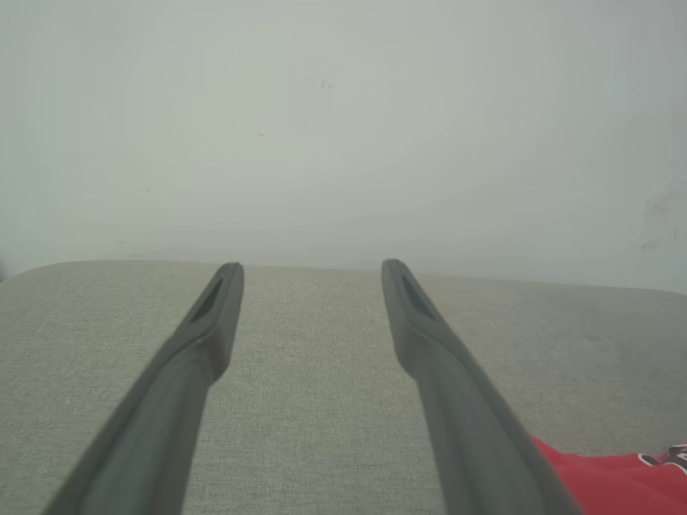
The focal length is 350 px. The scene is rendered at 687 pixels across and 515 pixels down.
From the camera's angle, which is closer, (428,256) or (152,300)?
(152,300)

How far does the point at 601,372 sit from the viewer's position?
358 millimetres

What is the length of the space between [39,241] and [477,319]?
2.657 ft

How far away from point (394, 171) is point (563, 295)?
340mm

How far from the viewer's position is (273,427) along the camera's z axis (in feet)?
0.85

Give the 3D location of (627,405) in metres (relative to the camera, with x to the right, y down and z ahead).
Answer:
(0.256, 0.134, 0.320)

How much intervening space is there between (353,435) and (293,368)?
8.1 centimetres

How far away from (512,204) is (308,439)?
62.5cm

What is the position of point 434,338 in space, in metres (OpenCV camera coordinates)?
(0.019, 0.017, 0.076)

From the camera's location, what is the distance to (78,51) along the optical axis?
521 mm

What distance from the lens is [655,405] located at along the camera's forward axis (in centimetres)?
32.4

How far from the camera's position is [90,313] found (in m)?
0.35

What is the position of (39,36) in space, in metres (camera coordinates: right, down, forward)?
(-0.484, -0.352, 0.505)

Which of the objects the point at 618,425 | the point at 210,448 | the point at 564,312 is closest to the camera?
the point at 210,448

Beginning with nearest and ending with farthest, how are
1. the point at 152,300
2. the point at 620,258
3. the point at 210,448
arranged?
the point at 210,448, the point at 152,300, the point at 620,258

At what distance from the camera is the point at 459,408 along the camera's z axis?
6.4 centimetres

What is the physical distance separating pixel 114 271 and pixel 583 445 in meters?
0.53

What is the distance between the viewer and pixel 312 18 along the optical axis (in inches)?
21.17

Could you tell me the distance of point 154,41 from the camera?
528mm

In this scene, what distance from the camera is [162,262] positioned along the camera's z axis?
1.612ft

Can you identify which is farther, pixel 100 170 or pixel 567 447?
pixel 100 170

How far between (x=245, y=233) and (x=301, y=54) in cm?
33.6

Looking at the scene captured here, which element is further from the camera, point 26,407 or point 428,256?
point 428,256
